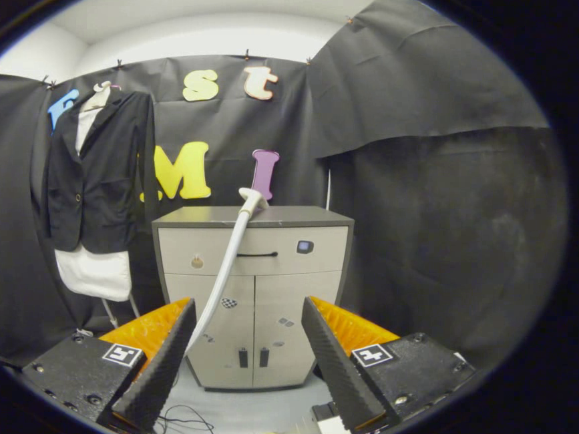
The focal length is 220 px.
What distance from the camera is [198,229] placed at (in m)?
0.484

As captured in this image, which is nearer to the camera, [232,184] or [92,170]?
[92,170]

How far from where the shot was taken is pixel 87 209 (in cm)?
42.4

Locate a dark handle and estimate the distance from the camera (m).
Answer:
[256, 255], 0.532 m

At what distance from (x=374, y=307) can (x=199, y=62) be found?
1.666 m

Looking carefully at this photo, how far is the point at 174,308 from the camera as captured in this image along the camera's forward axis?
0.115 metres

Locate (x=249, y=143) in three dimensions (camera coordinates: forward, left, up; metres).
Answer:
(0.996, 0.187, 0.420)

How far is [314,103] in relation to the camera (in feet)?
3.248

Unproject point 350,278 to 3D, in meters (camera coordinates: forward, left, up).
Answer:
(0.923, -0.290, -0.315)

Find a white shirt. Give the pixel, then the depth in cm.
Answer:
[86,127], 41.0 cm

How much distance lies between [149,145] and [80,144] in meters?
0.282

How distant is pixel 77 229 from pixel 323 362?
73.7cm

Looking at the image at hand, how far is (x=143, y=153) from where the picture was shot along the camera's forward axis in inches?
20.90

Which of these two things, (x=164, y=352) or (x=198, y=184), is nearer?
(x=164, y=352)

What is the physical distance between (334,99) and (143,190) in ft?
2.885

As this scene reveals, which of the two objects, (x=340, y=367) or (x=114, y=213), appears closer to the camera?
(x=340, y=367)

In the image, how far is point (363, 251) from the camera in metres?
0.841

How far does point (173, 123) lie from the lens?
2.886ft

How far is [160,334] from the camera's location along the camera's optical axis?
82 mm

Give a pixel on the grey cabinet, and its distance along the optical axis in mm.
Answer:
(286,218), 578 mm
